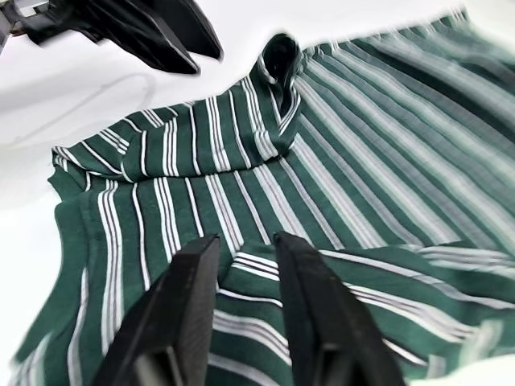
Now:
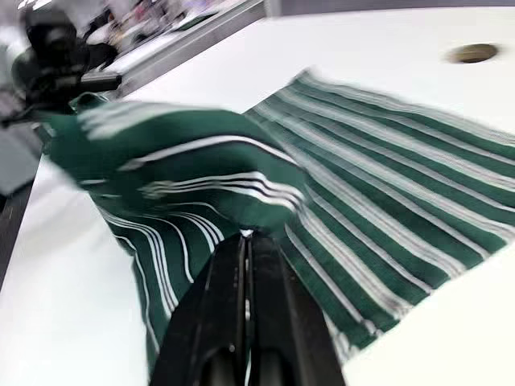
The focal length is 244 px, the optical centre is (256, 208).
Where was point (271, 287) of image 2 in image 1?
on the gripper
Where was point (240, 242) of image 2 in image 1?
on the gripper
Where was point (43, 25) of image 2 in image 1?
out of view
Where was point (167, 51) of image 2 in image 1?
out of view
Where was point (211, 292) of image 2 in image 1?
on the gripper
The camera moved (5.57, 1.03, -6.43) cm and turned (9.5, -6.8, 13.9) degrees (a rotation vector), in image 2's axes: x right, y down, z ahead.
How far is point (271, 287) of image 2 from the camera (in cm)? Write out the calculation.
In image 1: it moves with the camera, so can't triangulate
Depth ~ 6.3 cm
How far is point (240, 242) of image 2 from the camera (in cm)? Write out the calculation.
In image 1: it moves with the camera, so can't triangulate
Depth ~ 8.6 cm
